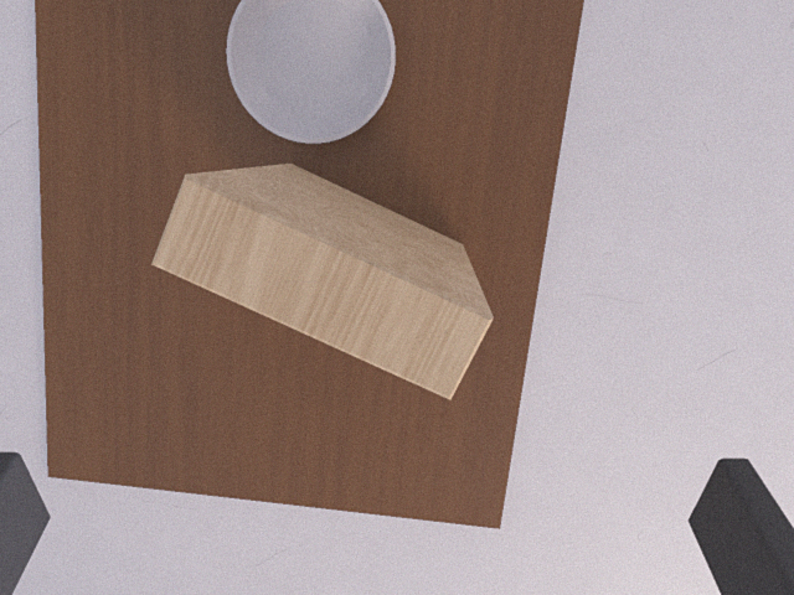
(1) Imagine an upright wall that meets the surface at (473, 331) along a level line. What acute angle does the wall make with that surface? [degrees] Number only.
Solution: 90
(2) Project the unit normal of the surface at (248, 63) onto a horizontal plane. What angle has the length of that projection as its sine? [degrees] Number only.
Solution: 45
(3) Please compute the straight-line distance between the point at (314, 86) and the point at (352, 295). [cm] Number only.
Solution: 13.1
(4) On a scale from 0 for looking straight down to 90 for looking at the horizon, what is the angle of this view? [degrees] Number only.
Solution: 13
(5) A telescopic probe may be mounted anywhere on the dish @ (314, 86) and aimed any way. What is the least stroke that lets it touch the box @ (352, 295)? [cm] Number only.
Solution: 0.9
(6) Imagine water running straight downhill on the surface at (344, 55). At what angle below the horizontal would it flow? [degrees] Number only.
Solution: 0
